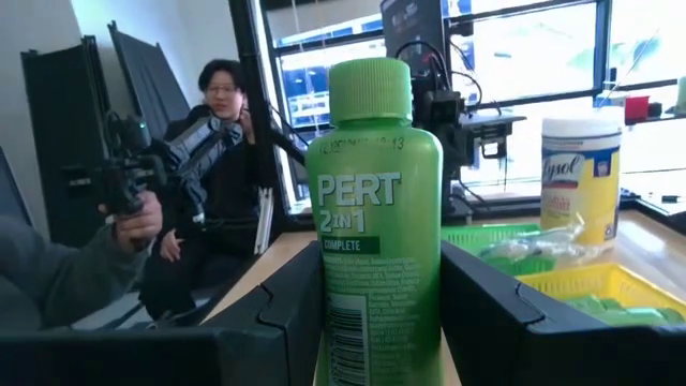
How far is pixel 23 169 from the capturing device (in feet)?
7.03

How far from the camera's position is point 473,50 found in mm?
3336

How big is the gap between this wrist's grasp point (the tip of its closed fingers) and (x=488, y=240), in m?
0.48

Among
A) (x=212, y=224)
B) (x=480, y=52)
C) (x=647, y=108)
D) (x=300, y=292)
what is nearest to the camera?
(x=300, y=292)

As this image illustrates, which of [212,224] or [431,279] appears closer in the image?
[431,279]

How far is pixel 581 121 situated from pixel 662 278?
235 millimetres

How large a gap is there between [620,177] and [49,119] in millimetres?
2904

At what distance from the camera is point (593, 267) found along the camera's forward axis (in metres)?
0.40

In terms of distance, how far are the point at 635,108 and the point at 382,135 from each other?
2.65 meters

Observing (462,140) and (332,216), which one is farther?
(462,140)

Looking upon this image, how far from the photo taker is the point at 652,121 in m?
2.08

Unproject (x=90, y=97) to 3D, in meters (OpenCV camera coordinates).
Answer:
(-1.692, -0.634, 2.248)

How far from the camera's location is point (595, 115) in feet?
1.64

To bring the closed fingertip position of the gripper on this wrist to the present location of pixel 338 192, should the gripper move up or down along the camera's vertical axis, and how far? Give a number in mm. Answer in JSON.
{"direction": "up", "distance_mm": 19}

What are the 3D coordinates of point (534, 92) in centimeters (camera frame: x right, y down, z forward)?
(175.3, -97.1, 331.2)

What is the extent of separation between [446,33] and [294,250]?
874mm

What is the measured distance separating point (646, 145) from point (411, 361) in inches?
144.95

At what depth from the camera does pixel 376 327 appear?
8.7 cm

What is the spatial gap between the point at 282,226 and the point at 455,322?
2.480 ft

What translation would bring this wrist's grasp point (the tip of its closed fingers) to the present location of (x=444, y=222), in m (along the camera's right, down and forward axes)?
(0.186, 0.040, 0.623)

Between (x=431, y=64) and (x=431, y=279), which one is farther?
(x=431, y=64)

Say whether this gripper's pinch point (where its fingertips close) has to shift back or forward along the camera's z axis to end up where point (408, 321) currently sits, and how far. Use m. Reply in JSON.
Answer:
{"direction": "back", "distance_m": 0.021}

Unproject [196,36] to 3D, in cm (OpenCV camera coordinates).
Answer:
(-142.9, -146.3, 321.9)

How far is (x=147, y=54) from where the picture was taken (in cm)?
260.1

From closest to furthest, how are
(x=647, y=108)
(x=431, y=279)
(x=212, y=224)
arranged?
1. (x=431, y=279)
2. (x=212, y=224)
3. (x=647, y=108)

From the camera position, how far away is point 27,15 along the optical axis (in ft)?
7.29

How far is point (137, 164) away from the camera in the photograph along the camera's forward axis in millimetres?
670
